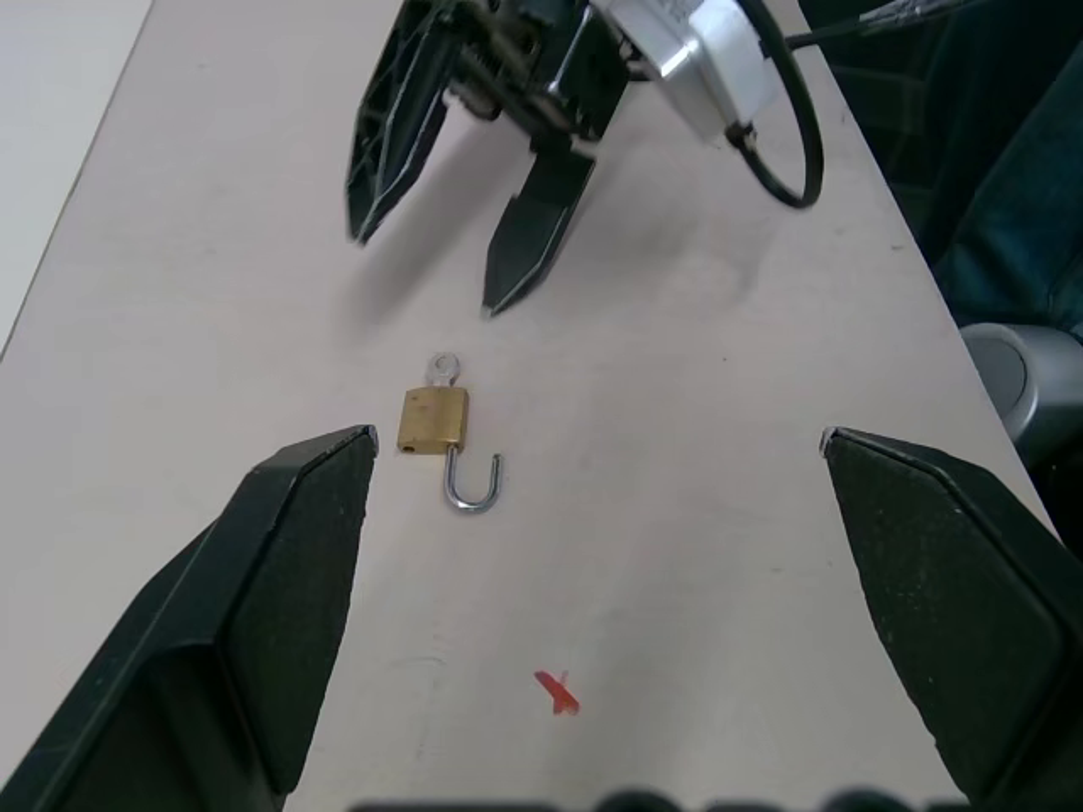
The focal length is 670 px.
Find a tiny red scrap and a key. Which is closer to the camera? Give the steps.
Tiny red scrap: at (555, 691), depth ≈ 18.6 cm
Key: at (444, 366), depth ≈ 24.6 cm
Compare the depths: 18.6 < 24.6
Closer to the camera: tiny red scrap
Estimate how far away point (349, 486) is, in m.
0.09
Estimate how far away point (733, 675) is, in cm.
18.5
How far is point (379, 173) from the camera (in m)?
0.21
